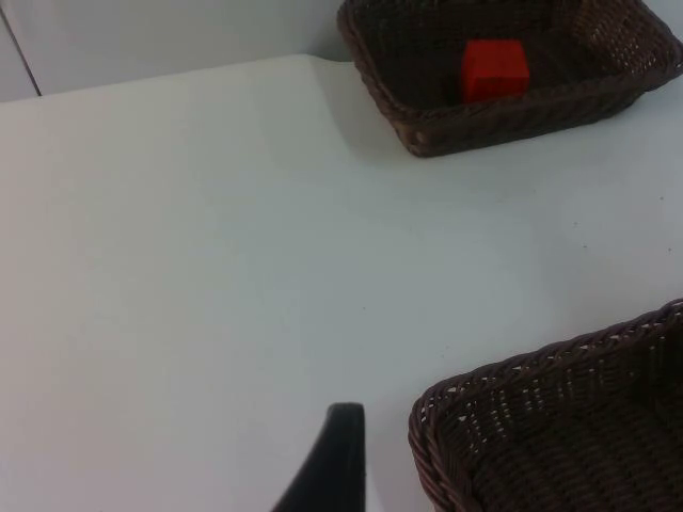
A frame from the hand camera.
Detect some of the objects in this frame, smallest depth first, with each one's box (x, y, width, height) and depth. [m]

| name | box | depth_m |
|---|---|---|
| brown wicker basket | [409, 300, 274, 212] | 0.442 |
| red cube | [461, 39, 68, 63] | 0.580 |
| brown wicker basket | [338, 0, 345, 157] | 0.673 |

